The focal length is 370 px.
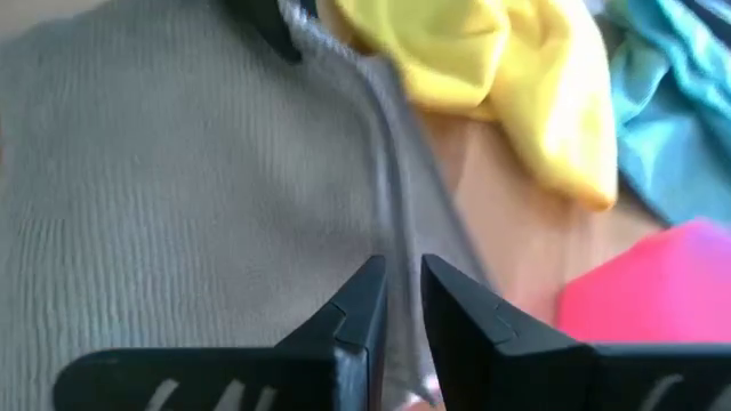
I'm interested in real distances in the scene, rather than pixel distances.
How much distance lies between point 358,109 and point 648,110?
225 mm

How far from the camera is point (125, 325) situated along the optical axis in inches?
5.12

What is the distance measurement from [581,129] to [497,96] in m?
0.055

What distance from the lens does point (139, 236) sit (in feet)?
0.465

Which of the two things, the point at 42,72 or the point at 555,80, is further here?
the point at 555,80

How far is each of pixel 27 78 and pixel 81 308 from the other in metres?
0.103

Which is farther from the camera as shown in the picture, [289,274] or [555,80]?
[555,80]

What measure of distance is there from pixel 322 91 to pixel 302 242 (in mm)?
78

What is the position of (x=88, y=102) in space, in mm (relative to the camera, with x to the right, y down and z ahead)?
(-119, -44, 154)

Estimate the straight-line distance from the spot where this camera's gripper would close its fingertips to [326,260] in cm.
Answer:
6.1

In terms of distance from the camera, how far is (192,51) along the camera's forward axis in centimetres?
17.4

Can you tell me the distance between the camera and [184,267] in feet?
0.472

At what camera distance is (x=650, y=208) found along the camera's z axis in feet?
0.828

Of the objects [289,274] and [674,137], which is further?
[674,137]

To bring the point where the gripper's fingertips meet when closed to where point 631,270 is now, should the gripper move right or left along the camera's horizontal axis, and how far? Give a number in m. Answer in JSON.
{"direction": "right", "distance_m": 0.100}

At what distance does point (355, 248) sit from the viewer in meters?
0.168

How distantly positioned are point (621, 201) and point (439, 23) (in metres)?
0.168

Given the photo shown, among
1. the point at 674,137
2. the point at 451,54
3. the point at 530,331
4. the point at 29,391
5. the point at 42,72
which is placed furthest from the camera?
the point at 674,137

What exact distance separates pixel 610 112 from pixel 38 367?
301 mm

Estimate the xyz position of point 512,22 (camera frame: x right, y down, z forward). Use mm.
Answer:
(84, -109, 218)

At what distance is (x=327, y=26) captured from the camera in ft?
0.720

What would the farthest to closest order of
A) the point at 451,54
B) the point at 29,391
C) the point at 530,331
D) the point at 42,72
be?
the point at 451,54 → the point at 42,72 → the point at 29,391 → the point at 530,331

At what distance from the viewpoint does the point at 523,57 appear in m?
0.215

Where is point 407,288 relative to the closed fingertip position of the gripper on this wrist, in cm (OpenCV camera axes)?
(0.6, 1.8, 5.7)

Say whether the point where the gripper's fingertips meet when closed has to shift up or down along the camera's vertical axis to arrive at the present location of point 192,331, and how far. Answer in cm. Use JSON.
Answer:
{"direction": "down", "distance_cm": 2.8}

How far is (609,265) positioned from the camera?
0.170 m

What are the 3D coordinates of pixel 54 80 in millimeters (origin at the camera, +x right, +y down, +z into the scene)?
(-134, -54, 155)
